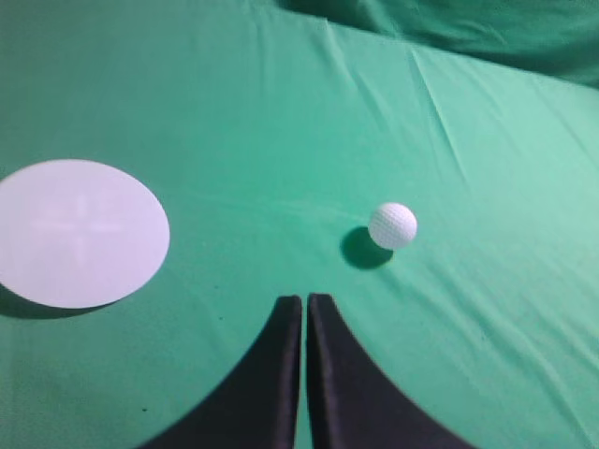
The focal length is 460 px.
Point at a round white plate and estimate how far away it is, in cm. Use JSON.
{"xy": [86, 234], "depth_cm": 32.0}
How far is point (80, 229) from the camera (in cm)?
32.0
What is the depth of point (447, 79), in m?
0.66
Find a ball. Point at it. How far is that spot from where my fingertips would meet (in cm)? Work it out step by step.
Where the fingertips would meet: pixel (308, 330), depth ≈ 12.0 cm
Ball: pixel (394, 224), depth ≈ 37.7 cm
Forward = object depth - fingertip depth = 37.7 - 12.0 = 25.7 cm
Right of the fingertips ≈ 7.5 cm
Down from the fingertips ≈ -1.9 cm
Distance = sqrt(forward^2 + right^2 + down^2) = sqrt(25.7^2 + 7.5^2 + (-1.9)^2) = 26.8 cm
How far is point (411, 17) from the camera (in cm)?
70.7
